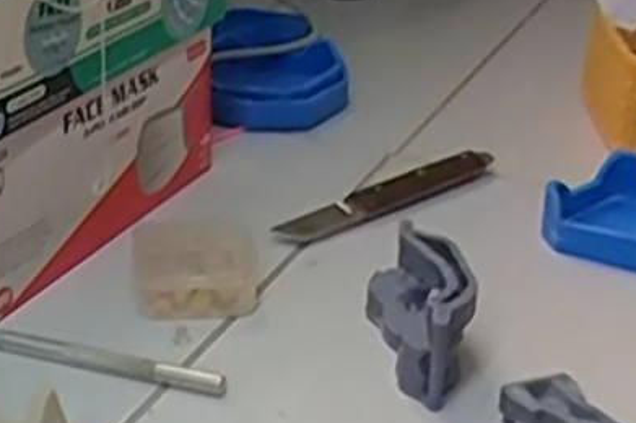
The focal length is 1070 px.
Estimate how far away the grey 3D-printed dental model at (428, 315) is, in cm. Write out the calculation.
Edges: (444, 236), (405, 394)
Real size parallel to the image plane ~ 6.6 cm
Apparent size = sqrt((444 - 405)**2 + (394 - 236)**2) = 163 px
Depth = focal length * real size / apparent size = 1070 * 6.6 / 163 = 43.3 cm
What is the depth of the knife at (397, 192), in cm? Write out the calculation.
Edges: (277, 239), (493, 155)
Real size parallel to the image plane ~ 12.2 cm
Apparent size = sqrt((493 - 277)**2 + (239 - 155)**2) = 232 px
Depth = focal length * real size / apparent size = 1070 * 12.2 / 232 = 56.3 cm
